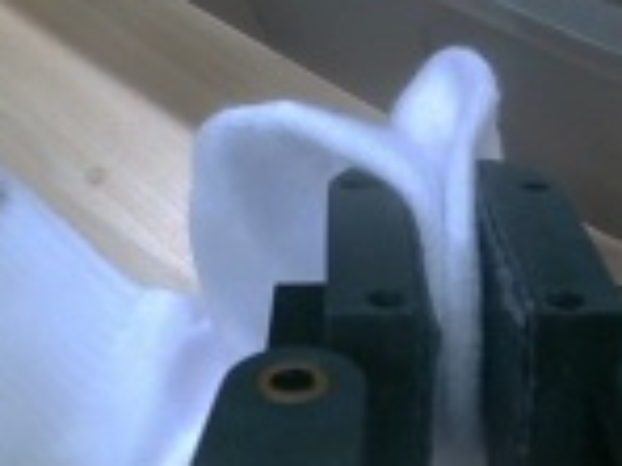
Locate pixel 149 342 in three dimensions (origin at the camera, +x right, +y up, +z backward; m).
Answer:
(-0.036, -0.024, -0.208)

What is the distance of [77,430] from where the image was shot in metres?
0.206

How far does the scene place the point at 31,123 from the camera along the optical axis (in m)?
0.256

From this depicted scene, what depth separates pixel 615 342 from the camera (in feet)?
0.242

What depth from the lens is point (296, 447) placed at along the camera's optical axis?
63mm

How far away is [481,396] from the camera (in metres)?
0.090

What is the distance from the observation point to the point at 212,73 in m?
0.251

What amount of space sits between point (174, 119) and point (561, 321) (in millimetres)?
185

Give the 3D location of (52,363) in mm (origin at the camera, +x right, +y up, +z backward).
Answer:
(-59, -30, -216)

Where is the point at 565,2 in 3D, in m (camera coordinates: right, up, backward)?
(0.039, 0.036, -0.137)

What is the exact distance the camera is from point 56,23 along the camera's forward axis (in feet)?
0.899

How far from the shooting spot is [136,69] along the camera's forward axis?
0.847ft

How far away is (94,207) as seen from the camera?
0.237 meters

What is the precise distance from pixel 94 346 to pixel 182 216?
3.8 centimetres

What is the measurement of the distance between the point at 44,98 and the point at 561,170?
148 mm

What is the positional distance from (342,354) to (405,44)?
0.123m

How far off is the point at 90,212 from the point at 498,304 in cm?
17.0
